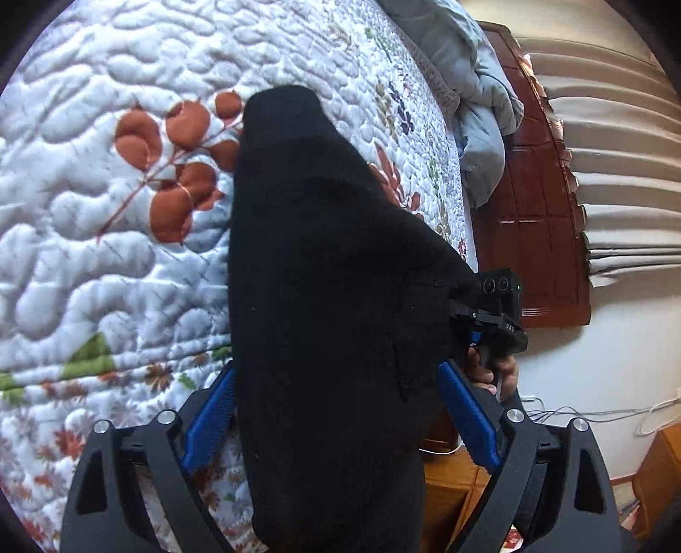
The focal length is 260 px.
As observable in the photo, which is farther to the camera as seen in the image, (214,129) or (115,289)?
(214,129)

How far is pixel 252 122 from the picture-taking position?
0.099 m

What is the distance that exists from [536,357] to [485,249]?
2.091ft

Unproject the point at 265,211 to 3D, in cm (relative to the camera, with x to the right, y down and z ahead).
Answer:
(-3.0, -3.2, 10.1)

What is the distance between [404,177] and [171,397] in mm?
293

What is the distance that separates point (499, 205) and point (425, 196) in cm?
84.3

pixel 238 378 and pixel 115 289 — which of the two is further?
pixel 238 378

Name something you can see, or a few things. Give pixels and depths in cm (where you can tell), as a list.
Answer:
- wooden cabinet (451, 489): 88.6 cm
- grey duvet (477, 94): 57.1 cm
- dark wooden headboard (541, 221): 85.4 cm
- black pants (332, 298)
- white floral quilt (107, 213)

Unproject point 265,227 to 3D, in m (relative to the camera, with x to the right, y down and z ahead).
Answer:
(-0.030, -0.025, 0.101)

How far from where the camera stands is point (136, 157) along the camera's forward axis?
65 millimetres

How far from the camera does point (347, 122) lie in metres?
0.179

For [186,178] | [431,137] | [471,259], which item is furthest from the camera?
[471,259]

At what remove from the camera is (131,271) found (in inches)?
2.69

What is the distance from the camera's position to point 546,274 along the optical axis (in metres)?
0.863

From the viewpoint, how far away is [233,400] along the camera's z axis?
0.097m

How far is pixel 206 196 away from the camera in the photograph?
0.304 ft

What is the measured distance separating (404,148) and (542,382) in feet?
4.500

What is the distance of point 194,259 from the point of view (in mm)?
90
